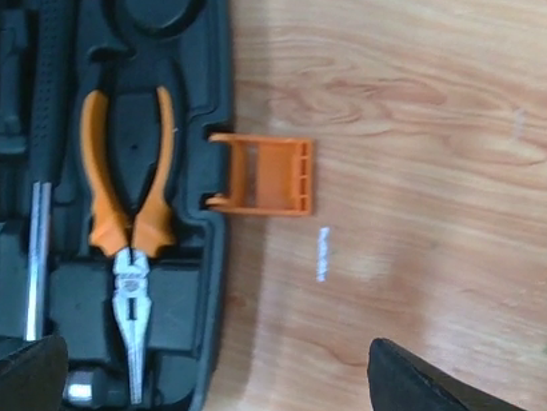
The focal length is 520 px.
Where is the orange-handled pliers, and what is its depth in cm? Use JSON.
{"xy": [151, 232], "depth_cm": 24.1}
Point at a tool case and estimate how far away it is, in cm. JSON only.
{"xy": [151, 26], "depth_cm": 24.8}
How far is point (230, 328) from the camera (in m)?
0.260
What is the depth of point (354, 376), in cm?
24.7
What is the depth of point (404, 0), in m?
0.240
